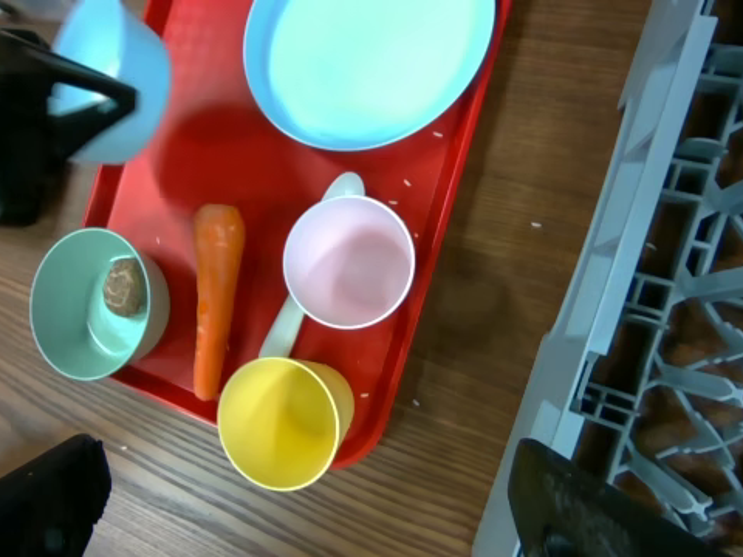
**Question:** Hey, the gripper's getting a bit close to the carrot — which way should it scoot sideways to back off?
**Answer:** right

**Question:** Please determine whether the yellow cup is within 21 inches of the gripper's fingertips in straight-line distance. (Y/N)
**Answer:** Y

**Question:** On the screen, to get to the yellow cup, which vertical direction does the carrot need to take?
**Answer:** down

